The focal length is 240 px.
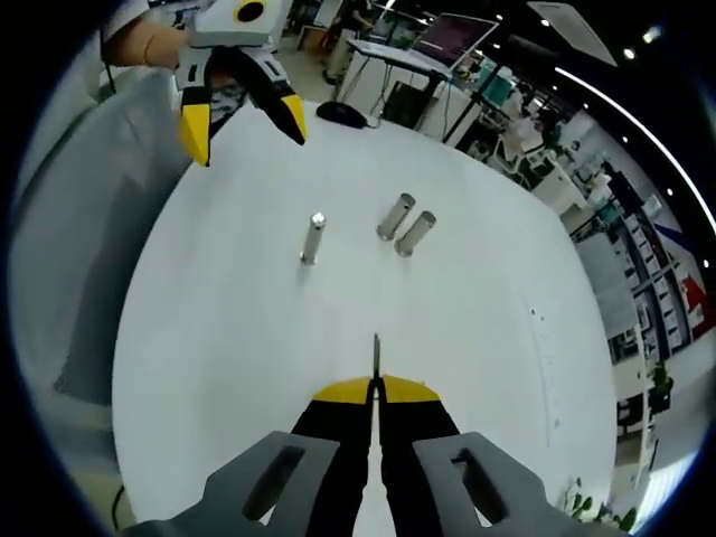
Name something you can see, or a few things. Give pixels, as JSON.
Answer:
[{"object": "cotter pin", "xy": [377, 356]}]

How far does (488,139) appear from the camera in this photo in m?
1.781

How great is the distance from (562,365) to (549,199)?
3.188 metres

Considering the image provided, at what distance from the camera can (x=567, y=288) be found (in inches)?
19.11

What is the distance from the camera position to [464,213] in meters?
0.413

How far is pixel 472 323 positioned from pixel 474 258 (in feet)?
0.385

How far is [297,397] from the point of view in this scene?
0.177 meters

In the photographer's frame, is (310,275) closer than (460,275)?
Yes

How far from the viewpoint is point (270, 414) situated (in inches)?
6.31

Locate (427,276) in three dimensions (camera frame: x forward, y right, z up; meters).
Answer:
(0.297, 0.075, -0.005)

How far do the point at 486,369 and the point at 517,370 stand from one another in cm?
7.3

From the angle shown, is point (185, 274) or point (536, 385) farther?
point (536, 385)

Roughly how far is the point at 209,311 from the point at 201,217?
116mm

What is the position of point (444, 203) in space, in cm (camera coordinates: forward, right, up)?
(40.1, 13.6, 12.7)

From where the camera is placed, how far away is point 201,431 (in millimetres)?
127

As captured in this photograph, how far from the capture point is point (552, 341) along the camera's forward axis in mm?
344

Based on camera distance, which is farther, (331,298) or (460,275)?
(460,275)

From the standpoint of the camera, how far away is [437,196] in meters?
0.404
